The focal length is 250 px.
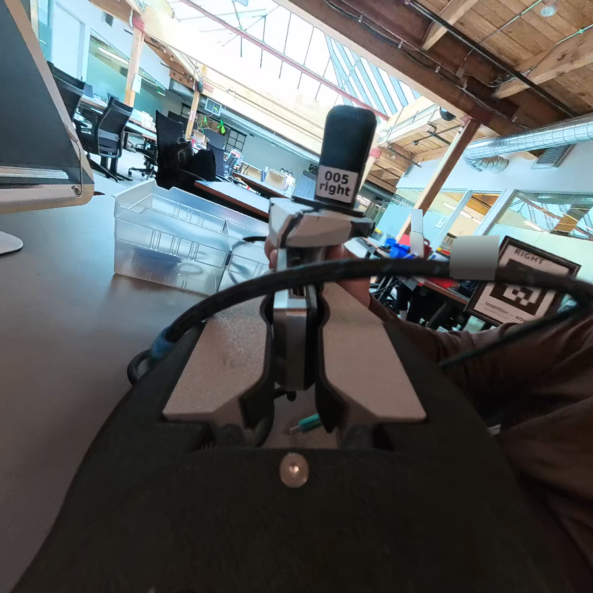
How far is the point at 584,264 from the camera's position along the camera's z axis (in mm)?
3066

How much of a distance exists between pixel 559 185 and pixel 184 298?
204.97 inches

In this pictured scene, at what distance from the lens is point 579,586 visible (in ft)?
0.72

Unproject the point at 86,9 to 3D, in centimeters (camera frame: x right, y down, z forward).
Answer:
(-399.6, -546.6, 473.7)

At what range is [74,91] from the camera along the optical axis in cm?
199.1

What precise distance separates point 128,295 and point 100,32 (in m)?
7.92

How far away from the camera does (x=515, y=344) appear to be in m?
0.33

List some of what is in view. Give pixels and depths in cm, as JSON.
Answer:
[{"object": "grey switch", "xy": [288, 346], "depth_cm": 9.9}]

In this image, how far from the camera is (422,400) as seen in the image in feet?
0.22

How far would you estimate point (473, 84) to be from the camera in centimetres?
356.1

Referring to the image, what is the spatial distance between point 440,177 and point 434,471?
502.0cm

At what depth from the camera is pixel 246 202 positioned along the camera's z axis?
181.3 centimetres

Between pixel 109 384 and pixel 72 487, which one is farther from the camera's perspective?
pixel 109 384

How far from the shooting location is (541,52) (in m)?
2.92

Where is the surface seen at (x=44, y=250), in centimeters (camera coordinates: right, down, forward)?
(-31.5, -5.7, 31.1)

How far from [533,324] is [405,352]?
0.24 metres

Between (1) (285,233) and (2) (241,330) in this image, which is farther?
(1) (285,233)

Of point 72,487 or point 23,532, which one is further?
point 23,532
